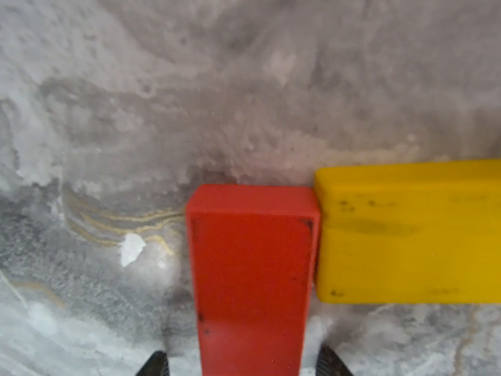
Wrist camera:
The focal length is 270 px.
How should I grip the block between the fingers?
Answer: Close the fingers evenly on its two long sides, taking care not to knock the block beside it.
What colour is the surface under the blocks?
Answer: It is mottled grey with whitish patches and a few golden-brown veins.
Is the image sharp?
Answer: No, slightly soft
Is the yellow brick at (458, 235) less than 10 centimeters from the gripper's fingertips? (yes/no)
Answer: yes
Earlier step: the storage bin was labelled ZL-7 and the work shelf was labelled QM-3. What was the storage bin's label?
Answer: The storage bin was labelled ZL-7.
